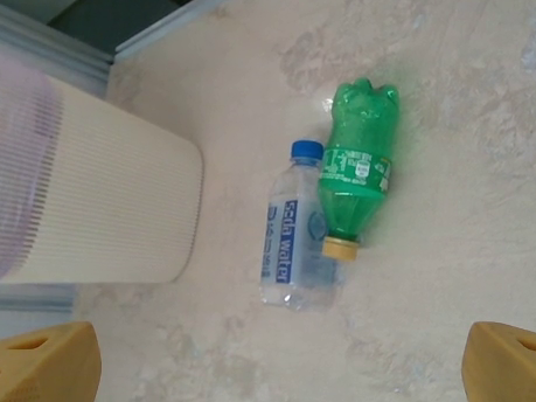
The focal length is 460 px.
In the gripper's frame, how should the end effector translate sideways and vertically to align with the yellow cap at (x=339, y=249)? right: 0.049 m / down: 0.163 m
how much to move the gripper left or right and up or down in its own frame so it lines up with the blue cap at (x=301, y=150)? right: 0.019 m / down: 0.108 m
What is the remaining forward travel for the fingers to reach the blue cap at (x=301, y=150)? ~0.348 m
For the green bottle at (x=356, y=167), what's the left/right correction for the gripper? right: 0.063 m
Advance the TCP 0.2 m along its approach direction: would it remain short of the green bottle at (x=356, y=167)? yes
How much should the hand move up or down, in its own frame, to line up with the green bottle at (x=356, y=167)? down: 0.095 m
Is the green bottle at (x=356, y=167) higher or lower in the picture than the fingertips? higher
